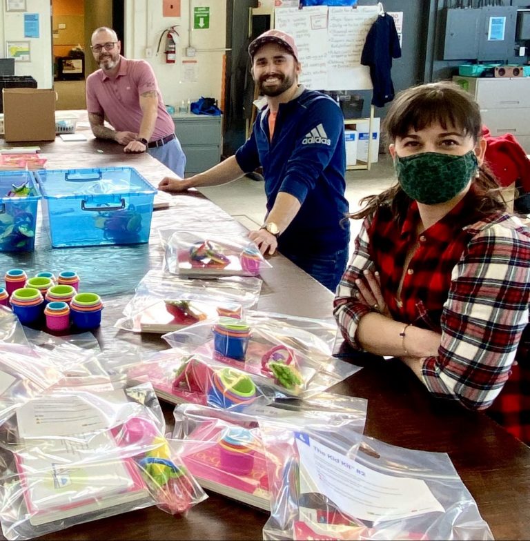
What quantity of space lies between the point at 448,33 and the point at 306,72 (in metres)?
1.80

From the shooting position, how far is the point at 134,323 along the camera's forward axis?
1.63 meters

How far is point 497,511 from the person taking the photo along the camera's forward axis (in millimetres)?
1032

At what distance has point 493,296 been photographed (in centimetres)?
130

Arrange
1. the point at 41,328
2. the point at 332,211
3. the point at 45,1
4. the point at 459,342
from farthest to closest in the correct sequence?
the point at 45,1 > the point at 332,211 > the point at 41,328 > the point at 459,342

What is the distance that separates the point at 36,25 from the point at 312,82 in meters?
2.58

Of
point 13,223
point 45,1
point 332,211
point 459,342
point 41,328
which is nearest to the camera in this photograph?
point 459,342

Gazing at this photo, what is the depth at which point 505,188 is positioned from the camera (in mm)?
1703

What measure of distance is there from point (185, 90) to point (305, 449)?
6496 millimetres

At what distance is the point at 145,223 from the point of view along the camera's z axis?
7.34ft

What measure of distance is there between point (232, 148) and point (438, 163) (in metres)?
6.26

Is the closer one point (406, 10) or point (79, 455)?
point (79, 455)

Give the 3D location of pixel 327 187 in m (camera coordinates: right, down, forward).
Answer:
(0.22, -0.30, 2.60)

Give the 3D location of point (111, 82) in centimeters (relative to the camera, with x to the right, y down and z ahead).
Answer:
(-88, -108, 421)

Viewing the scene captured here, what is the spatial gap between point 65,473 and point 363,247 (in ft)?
2.74

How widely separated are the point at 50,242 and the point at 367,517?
1549 mm

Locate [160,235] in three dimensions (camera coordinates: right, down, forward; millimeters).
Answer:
(-328, -109, 2291)

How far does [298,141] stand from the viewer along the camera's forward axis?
2.51 meters

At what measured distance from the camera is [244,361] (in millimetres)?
1419

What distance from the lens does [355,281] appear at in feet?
5.31

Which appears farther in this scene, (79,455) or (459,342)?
(459,342)

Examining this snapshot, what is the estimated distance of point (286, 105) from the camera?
2.57 meters

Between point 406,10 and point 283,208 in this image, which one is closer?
point 283,208
